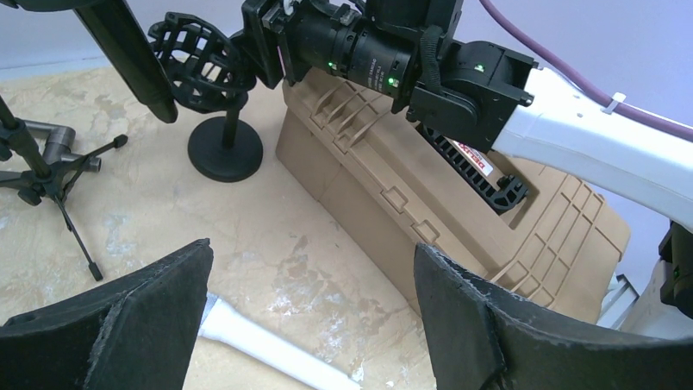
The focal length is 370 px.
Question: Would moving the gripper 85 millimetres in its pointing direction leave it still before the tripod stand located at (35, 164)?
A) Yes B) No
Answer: A

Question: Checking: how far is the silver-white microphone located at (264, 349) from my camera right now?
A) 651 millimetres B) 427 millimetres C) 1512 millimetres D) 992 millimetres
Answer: B

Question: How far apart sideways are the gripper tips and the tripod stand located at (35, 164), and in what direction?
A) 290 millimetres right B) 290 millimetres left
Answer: B

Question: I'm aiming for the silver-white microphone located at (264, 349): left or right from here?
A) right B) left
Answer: B

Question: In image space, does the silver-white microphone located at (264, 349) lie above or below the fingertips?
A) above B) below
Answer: B

